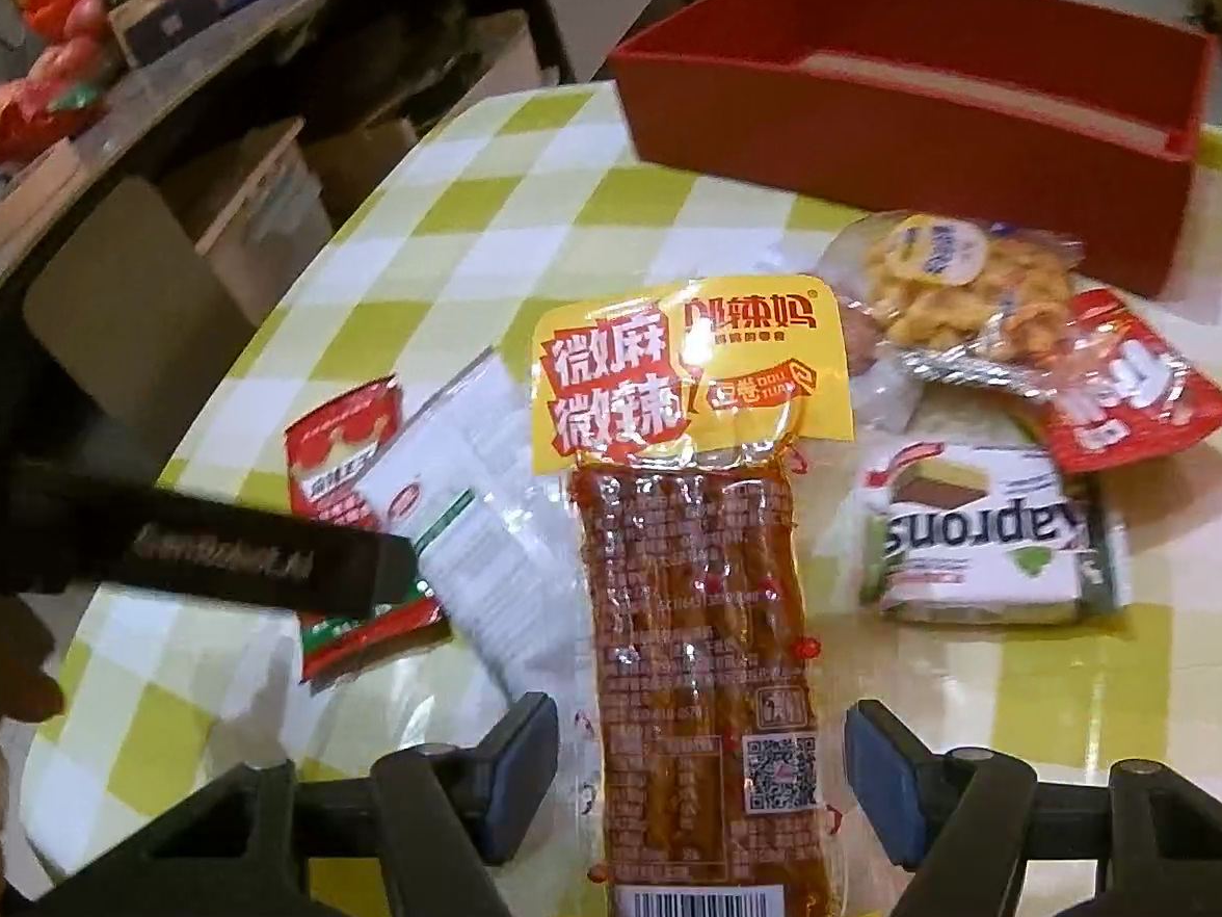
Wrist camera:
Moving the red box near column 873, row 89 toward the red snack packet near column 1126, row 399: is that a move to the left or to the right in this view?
Right.

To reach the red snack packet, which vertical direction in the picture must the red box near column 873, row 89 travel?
Down.

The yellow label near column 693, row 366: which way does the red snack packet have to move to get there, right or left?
Left.

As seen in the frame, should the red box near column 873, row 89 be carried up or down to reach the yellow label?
Down.

